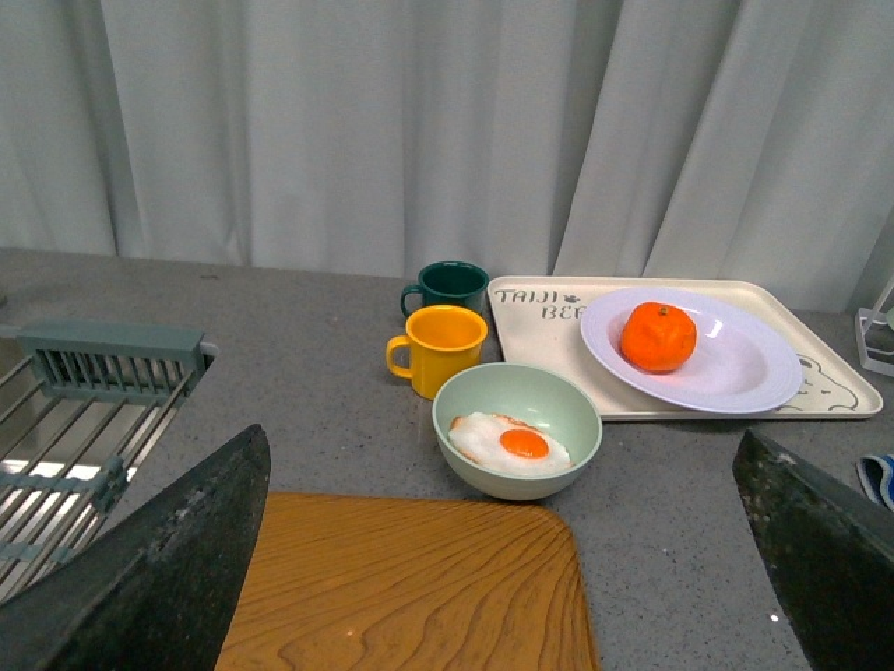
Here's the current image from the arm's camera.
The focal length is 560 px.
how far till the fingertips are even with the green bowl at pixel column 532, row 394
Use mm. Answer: 336 millimetres
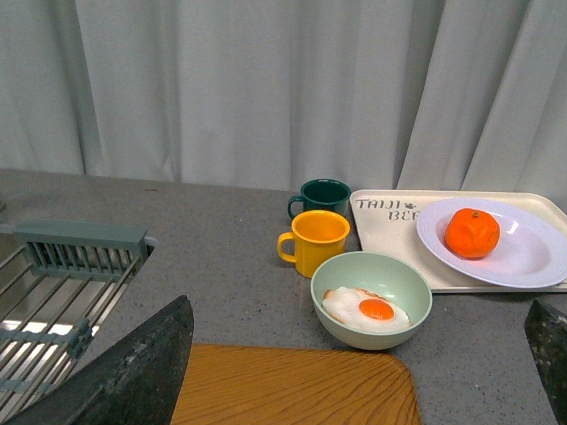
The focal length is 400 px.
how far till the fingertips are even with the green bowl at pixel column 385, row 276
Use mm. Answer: 333 millimetres
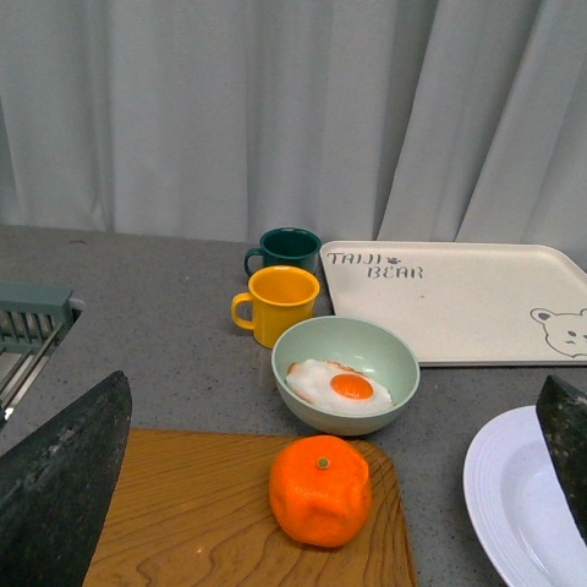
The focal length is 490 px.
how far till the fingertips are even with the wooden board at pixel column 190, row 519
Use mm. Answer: 154 millimetres
